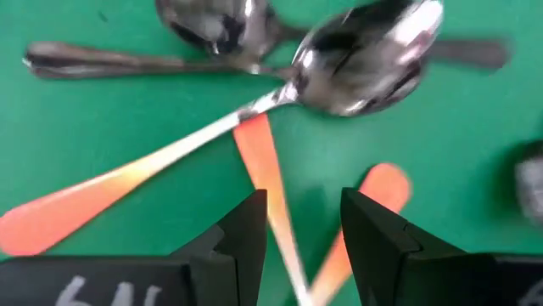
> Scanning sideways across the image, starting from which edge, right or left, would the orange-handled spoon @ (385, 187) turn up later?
left
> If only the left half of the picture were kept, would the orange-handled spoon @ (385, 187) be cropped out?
yes
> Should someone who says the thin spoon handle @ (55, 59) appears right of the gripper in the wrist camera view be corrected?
yes
